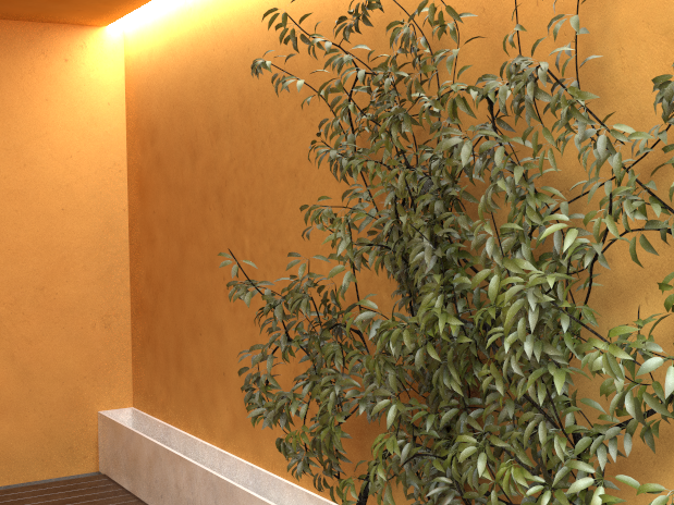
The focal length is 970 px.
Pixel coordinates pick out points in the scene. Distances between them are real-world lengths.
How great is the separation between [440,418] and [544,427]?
102 centimetres

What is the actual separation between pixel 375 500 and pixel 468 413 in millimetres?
967

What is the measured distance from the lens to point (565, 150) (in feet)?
10.2

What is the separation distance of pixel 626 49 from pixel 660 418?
1.07m

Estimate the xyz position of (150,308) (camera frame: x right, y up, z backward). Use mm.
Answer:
(-1207, -365, -6213)

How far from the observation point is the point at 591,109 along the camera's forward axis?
3.01 metres

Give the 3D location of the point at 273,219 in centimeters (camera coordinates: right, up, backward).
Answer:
(-31, 16, -476)

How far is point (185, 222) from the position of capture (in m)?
5.68

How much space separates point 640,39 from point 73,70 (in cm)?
436

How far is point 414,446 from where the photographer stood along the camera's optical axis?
3245mm

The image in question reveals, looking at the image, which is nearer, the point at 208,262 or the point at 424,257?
the point at 424,257

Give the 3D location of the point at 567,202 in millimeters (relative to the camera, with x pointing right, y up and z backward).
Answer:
(689, 151, -2966)

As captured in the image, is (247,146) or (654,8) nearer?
(654,8)

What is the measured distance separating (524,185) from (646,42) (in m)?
0.53

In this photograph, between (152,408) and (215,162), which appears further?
(152,408)

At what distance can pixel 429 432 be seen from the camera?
3.22 m

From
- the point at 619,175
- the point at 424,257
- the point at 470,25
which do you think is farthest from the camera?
the point at 470,25

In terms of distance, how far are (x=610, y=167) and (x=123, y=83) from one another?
4270 mm

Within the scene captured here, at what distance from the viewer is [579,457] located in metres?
2.87

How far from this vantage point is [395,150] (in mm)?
3874

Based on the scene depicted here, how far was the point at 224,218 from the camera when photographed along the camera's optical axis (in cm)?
523

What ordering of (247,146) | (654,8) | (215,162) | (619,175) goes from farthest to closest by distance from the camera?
(215,162), (247,146), (654,8), (619,175)

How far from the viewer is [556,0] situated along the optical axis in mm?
3106
